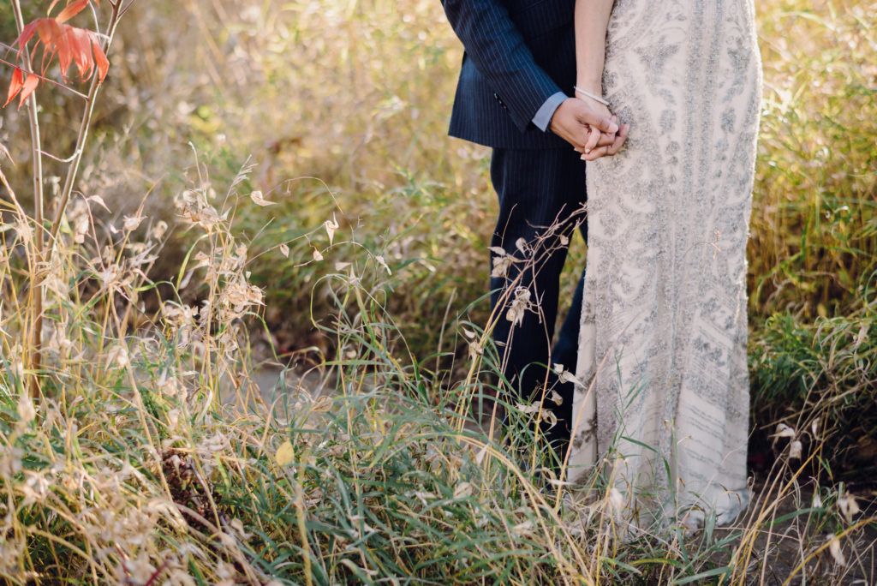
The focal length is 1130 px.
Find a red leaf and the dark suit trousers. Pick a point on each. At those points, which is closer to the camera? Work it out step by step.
Red leaf: at (80, 50), depth ≈ 234.0 cm
Dark suit trousers: at (540, 270), depth ≈ 272.5 cm
Depths: 234.0 < 272.5
Closer: red leaf
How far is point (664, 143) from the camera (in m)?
2.531
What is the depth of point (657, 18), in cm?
248.2
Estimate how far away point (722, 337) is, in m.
2.711
